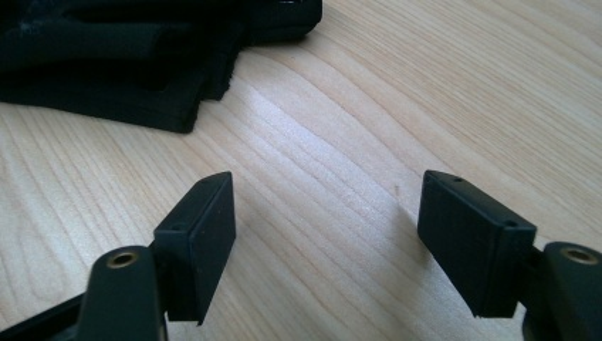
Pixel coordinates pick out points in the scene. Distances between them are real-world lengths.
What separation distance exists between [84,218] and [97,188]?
11mm

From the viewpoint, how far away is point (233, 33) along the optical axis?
0.14m

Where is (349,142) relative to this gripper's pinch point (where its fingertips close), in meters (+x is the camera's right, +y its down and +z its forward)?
(0.011, -0.017, 0.010)

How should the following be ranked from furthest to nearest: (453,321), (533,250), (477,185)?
1. (477,185)
2. (453,321)
3. (533,250)

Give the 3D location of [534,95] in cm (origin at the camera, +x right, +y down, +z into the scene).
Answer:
(10.4, -3.3, 13.5)

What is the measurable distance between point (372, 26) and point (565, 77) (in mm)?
91

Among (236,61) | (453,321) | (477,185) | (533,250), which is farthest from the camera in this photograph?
(236,61)

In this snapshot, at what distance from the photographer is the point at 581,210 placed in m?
0.11

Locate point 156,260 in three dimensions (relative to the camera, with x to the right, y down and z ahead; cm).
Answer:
(-2.8, 1.8, 6.0)

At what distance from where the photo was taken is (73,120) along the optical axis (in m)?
0.12

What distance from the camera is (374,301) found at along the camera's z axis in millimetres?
97

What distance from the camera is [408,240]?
106mm

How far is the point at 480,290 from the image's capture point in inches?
2.66

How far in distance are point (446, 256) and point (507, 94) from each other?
9.5 centimetres

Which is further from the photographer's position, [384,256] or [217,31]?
[217,31]

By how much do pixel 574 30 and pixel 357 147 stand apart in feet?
0.44

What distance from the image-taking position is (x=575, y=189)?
0.12 meters

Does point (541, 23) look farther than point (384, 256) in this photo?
Yes

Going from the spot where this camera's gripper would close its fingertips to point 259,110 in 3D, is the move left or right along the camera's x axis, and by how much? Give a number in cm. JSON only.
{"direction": "left", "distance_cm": 2.6}

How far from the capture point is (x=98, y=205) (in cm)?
10.9

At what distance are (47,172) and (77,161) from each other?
11 mm

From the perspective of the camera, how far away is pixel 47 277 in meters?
0.10

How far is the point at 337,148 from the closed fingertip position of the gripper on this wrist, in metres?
0.02

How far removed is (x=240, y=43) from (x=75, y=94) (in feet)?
0.23

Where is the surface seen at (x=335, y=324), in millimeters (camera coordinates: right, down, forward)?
(11, 47, 94)

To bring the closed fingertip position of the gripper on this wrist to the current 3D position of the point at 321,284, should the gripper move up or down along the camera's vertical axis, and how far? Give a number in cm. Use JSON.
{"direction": "down", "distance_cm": 3.0}
